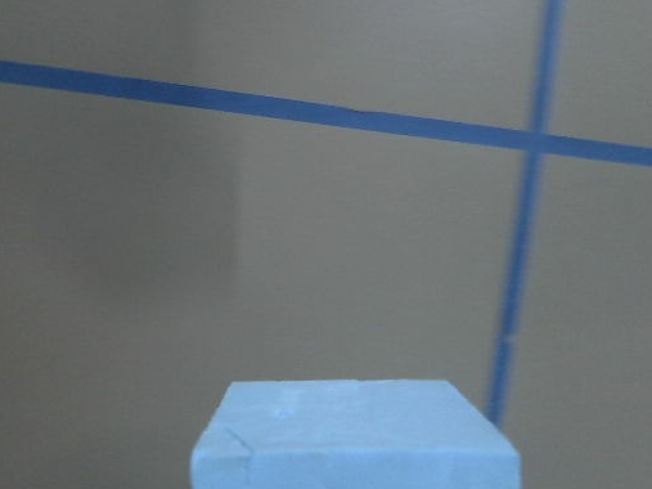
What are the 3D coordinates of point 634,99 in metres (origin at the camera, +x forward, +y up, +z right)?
(0.321, 0.077, 0.164)

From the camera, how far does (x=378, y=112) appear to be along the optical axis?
29.9cm

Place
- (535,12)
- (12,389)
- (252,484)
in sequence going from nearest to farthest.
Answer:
(252,484), (12,389), (535,12)

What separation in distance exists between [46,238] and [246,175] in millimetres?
99

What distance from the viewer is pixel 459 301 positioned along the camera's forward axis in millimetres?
313

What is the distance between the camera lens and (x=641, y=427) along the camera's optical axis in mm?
336

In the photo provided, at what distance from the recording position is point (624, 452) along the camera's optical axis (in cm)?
33.5

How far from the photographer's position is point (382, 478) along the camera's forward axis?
0.367ft

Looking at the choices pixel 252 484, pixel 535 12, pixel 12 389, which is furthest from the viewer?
pixel 535 12

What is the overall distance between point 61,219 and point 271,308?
0.109 metres

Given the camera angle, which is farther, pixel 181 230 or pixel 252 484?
pixel 181 230

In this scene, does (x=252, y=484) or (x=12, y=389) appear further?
(x=12, y=389)

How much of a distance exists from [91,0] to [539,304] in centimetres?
27.1

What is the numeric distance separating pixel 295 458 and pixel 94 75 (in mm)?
228

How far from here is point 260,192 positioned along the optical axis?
0.293 meters

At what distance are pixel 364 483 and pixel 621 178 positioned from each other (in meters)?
0.272

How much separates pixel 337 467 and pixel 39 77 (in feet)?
0.793

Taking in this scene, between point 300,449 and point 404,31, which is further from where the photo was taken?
point 404,31

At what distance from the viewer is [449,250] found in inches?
12.23

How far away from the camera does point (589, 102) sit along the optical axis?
31.7 cm

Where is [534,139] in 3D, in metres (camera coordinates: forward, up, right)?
(0.314, 0.055, 0.108)

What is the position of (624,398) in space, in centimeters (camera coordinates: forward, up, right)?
(33.3, -8.4, 16.2)

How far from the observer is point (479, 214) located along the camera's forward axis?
312mm
